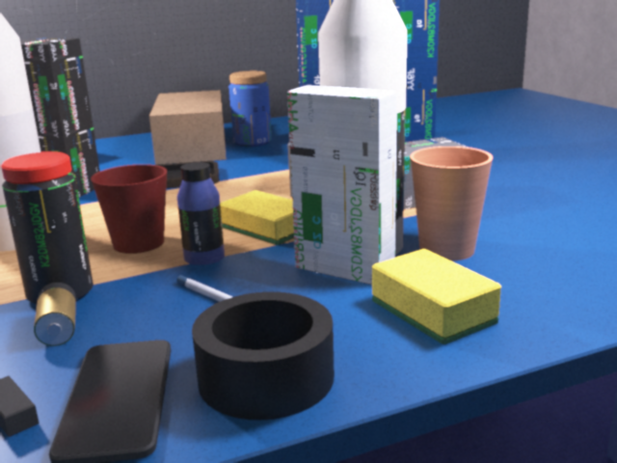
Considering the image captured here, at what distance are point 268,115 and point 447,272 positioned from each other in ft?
2.21

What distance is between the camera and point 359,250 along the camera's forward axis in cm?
66.3

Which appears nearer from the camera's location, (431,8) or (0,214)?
(0,214)

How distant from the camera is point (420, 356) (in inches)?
21.45

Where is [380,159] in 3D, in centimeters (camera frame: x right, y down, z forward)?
(6.6, -6.6, 62.0)

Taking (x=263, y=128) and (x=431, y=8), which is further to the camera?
(x=263, y=128)

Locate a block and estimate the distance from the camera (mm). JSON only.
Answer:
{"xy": [15, 408], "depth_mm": 470}

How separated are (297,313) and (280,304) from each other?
0.02 metres

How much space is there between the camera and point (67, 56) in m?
0.92

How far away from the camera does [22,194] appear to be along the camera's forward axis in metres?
0.60

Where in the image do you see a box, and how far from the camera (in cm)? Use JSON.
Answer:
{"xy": [343, 178], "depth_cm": 64.5}

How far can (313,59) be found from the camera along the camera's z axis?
0.99 meters

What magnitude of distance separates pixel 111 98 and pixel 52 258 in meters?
0.74

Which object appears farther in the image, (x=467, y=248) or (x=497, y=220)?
(x=497, y=220)

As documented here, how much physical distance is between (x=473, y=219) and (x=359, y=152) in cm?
15.6

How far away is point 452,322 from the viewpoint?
55.5 cm

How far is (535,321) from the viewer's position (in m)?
0.59

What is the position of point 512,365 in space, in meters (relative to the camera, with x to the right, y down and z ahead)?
(0.159, 0.104, 0.529)

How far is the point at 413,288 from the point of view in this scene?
1.893 ft
